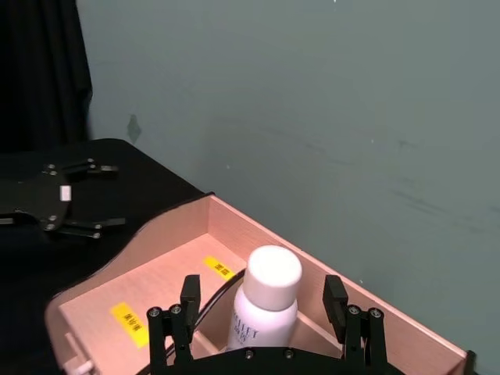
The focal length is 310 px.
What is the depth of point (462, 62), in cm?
29.4
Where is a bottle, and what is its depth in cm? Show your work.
Pixel: (264, 312)
Opposite edges: (235, 295), (297, 306)
Size in pixels = sqrt((297 - 235)^2 + (306 - 295)^2) = 63 px
Actual size: about 4.1 cm
Depth = focal length * actual size / size in pixels = 310 * 4.1 / 63 = 20.2 cm
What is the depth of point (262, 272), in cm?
18.6
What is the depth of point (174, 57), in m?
0.585
